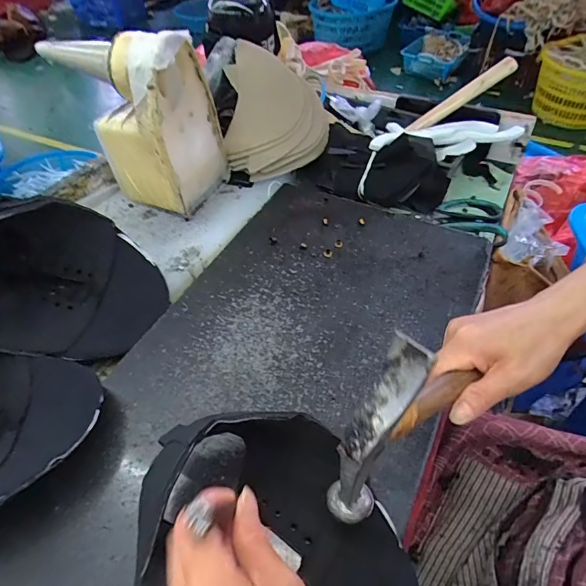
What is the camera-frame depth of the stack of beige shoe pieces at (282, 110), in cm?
60.4
